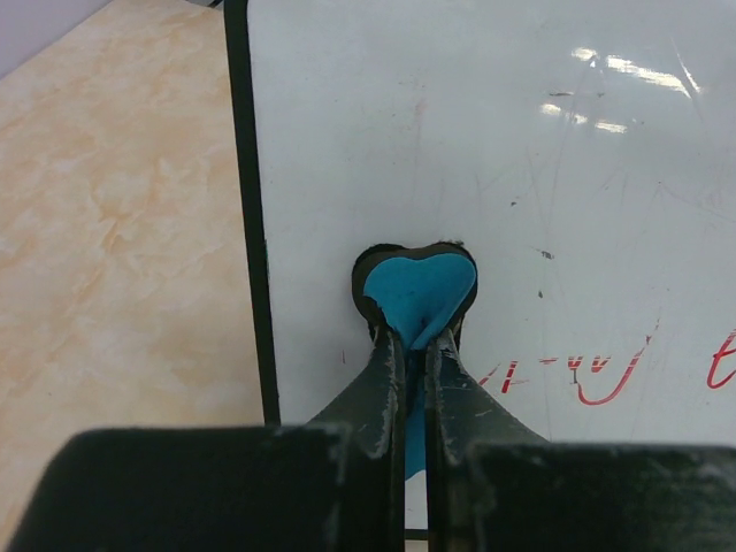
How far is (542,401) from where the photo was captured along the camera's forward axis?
0.169 meters

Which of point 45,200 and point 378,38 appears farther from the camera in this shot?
point 45,200

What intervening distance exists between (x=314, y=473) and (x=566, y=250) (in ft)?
0.440

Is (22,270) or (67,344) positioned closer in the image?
(67,344)

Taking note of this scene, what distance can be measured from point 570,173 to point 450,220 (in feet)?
0.123

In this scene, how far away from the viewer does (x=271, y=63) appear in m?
0.135

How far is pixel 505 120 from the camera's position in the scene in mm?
135

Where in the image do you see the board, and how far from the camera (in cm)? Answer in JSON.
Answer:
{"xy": [567, 173], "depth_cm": 13.9}

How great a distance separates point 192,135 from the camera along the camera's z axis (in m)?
0.369

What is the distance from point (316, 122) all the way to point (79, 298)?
22.5cm

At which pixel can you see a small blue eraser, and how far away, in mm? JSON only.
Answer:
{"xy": [420, 293], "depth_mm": 131}

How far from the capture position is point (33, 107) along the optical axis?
389mm

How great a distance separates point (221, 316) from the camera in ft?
0.948

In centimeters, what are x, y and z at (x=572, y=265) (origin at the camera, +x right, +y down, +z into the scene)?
(6.4, -0.3, 14.9)

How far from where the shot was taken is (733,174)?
13.4 centimetres

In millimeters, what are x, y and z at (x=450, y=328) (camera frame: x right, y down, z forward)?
(23, 14, 134)

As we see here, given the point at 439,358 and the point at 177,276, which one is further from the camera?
the point at 177,276

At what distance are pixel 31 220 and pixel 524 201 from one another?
0.317 meters

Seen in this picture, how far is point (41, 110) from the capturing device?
38.6 centimetres
